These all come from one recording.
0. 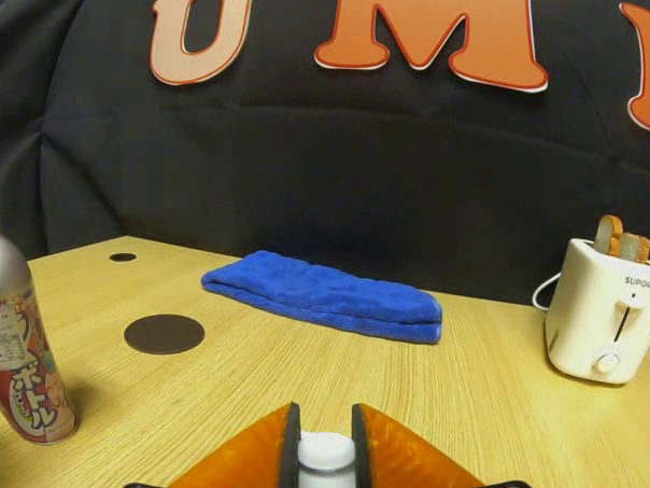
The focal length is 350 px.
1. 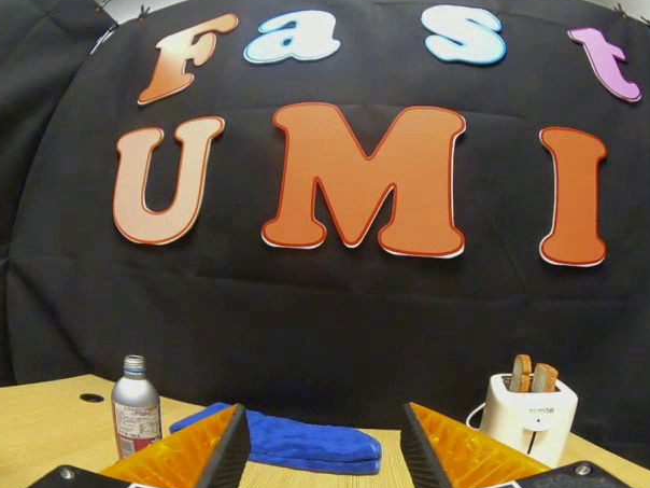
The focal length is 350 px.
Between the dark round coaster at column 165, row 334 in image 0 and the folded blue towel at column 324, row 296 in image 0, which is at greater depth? folded blue towel
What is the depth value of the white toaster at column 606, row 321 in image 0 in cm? 29.0
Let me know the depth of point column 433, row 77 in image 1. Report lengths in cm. 65.5
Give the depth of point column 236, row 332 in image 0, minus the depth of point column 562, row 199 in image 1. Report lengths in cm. -13.4
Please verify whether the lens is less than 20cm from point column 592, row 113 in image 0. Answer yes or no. no
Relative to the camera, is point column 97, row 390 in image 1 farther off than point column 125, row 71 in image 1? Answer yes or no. no
